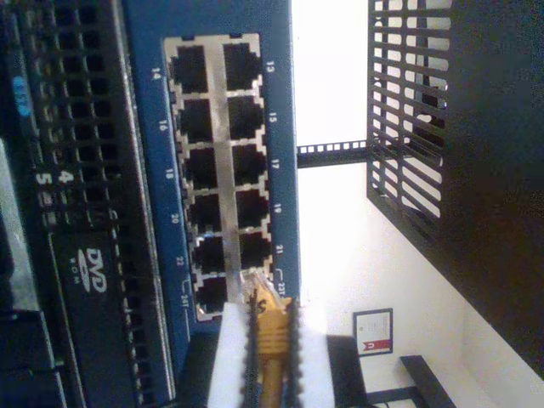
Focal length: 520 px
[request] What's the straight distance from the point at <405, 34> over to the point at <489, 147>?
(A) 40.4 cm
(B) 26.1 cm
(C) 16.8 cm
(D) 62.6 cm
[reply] C
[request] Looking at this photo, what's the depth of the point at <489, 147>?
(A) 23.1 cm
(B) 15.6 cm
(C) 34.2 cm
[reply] C
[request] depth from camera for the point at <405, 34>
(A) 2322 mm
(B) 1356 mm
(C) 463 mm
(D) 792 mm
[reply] C
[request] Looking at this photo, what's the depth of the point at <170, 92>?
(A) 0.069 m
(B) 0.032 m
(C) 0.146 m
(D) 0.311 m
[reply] C
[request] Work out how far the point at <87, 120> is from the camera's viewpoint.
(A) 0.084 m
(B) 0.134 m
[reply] B
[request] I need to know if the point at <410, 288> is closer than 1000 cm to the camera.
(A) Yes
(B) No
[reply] A
